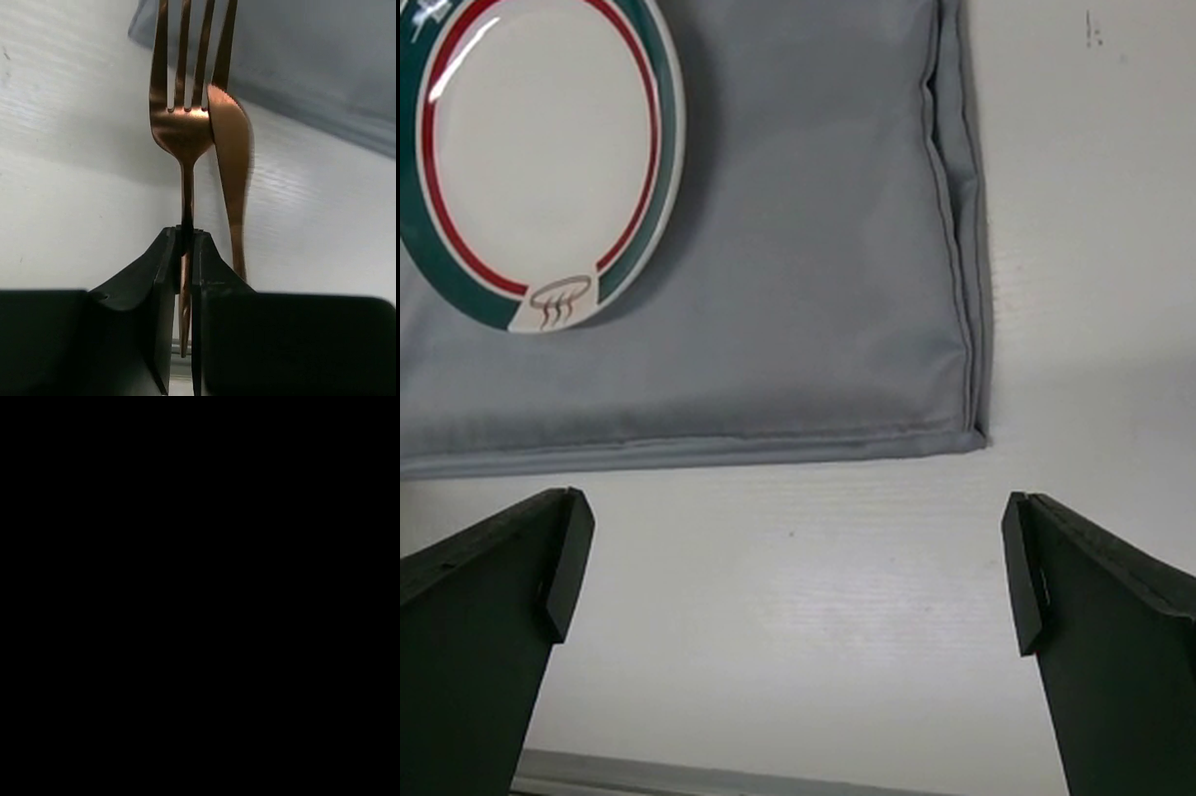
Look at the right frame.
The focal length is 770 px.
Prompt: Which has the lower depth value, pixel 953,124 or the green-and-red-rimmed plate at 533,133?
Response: Pixel 953,124.

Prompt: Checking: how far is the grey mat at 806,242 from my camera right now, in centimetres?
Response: 35.4cm.

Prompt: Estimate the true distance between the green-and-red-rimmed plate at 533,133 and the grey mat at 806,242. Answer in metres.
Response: 0.166m.

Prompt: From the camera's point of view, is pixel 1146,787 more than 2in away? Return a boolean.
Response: True

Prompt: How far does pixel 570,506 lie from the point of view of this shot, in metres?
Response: 0.151m.

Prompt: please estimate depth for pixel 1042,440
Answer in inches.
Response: 12.9in.

